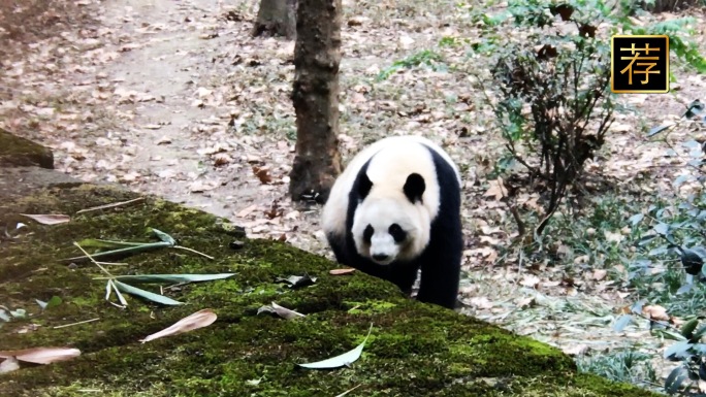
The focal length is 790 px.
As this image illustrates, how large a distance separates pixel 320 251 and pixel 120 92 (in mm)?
5945

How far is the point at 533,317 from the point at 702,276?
2.49m

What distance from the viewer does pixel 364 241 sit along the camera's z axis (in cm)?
493

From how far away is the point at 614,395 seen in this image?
1523 millimetres

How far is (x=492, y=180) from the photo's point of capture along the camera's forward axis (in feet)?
24.2

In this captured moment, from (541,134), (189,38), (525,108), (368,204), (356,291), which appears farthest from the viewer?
(189,38)

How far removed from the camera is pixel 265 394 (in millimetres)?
1542

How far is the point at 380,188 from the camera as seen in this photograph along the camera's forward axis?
16.0ft

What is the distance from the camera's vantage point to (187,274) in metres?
2.20

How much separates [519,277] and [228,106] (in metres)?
5.61

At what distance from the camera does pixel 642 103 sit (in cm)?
927

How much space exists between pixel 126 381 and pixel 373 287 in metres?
0.78

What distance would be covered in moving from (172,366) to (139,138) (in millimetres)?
8434

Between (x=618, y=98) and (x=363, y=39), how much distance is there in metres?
4.66

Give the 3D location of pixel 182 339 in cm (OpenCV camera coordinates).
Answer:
(-39, 32, 178)

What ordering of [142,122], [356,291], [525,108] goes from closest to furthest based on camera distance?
[356,291] → [525,108] → [142,122]

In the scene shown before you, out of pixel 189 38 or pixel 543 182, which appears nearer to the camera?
pixel 543 182

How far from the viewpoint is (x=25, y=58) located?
1290 cm

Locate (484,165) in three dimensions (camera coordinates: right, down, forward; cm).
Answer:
(126, -32, 756)

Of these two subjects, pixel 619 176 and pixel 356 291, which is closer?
pixel 356 291

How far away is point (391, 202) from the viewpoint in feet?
15.7

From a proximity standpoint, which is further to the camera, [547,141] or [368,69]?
[368,69]

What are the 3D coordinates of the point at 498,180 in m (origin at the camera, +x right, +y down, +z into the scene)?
(1.30, -0.16, 7.05)
